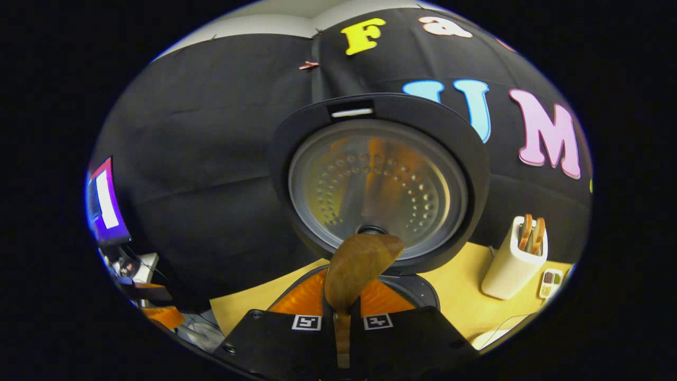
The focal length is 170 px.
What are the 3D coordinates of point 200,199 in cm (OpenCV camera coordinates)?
(-58.7, 2.3, 53.3)

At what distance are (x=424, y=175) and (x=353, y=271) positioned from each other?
10.5 centimetres

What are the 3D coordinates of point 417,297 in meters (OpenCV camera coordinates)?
(0.095, 0.143, 0.155)

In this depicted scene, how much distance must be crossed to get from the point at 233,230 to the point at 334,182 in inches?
26.53

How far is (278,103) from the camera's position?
0.683 m

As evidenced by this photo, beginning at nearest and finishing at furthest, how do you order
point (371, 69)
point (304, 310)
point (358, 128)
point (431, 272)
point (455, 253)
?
point (304, 310) → point (358, 128) → point (455, 253) → point (431, 272) → point (371, 69)

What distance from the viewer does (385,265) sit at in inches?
3.68

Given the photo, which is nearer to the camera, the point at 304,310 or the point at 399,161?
the point at 304,310

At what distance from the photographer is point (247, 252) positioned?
0.655m

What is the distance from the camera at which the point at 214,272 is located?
54.5 cm

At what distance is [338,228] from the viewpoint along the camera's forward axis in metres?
0.205

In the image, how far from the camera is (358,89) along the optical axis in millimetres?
623

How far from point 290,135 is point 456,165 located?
14.9 centimetres

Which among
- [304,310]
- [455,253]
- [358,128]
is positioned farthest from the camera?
[455,253]

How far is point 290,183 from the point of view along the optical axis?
0.185 meters

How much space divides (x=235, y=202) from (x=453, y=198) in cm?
74.8

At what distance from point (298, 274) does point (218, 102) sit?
0.868 metres

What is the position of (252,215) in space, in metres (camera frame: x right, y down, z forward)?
(-0.389, 0.104, 0.675)

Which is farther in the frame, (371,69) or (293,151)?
(371,69)

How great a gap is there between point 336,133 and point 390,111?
0.169ft

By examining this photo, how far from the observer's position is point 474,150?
0.294ft

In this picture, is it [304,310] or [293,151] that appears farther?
[293,151]

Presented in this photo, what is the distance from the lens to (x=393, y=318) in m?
0.060
